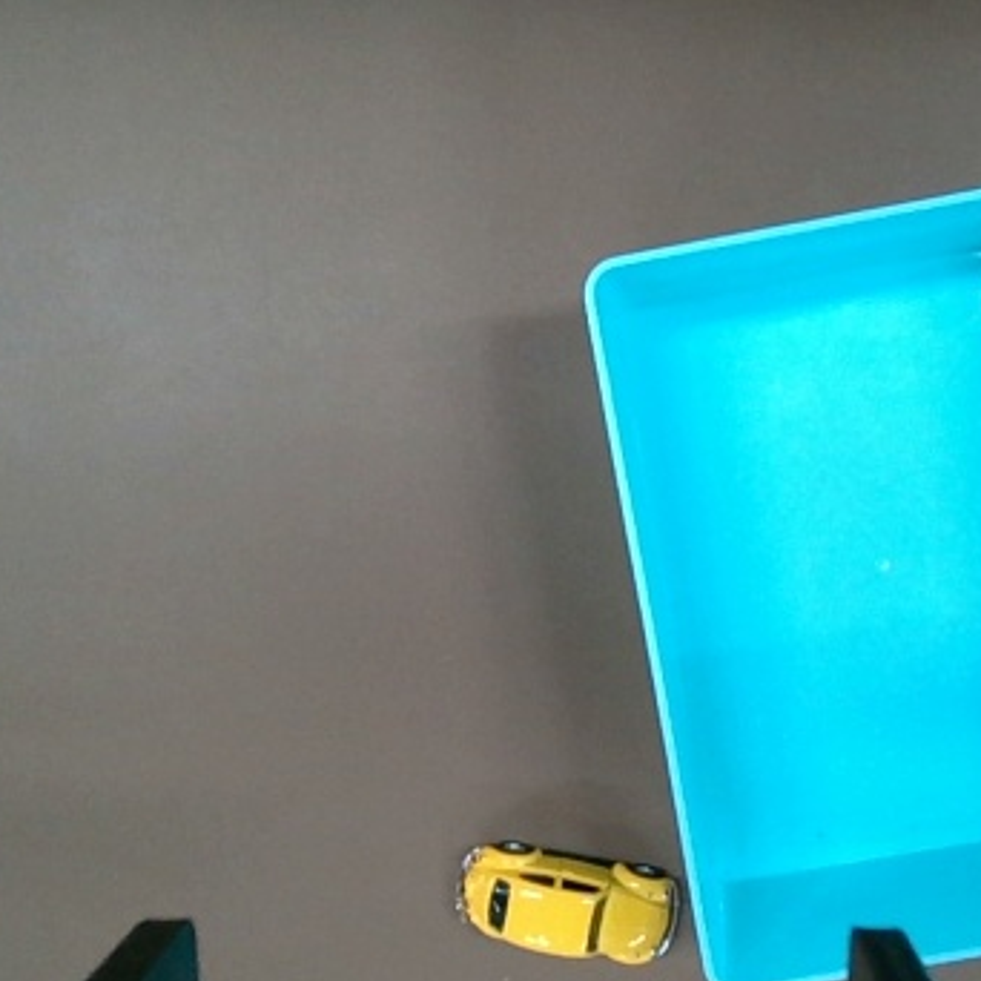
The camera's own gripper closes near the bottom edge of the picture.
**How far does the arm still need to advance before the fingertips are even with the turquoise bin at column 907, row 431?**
About 397 millimetres

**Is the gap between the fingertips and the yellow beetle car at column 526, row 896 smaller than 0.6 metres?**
Yes

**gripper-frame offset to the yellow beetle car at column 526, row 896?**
26 millimetres to the left, then 157 millimetres down, then 373 millimetres forward

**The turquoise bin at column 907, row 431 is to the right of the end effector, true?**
Yes

